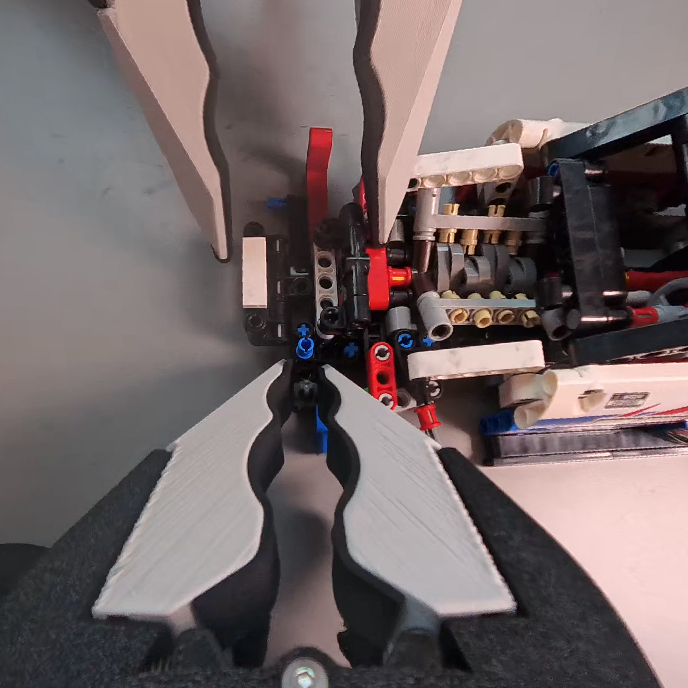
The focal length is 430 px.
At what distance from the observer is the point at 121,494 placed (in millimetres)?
76

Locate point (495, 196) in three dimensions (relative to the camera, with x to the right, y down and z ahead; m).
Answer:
(0.051, -0.047, 0.162)

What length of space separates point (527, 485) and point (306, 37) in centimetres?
21.4

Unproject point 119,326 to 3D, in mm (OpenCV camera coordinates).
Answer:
(-85, -5, 156)

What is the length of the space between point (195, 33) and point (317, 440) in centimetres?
12.0

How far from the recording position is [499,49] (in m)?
0.23

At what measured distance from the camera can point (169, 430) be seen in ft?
0.48

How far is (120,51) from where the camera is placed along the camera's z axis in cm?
11.3

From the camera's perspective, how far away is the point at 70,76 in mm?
185

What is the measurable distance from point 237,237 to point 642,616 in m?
0.21

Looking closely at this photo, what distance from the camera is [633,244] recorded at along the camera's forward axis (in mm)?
164

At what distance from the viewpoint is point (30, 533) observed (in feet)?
0.42

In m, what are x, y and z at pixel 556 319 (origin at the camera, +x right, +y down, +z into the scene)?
(0.063, -0.005, 0.137)

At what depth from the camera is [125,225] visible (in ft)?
0.55

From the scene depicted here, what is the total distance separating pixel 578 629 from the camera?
58 millimetres

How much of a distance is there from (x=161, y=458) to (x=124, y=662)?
1.69 inches
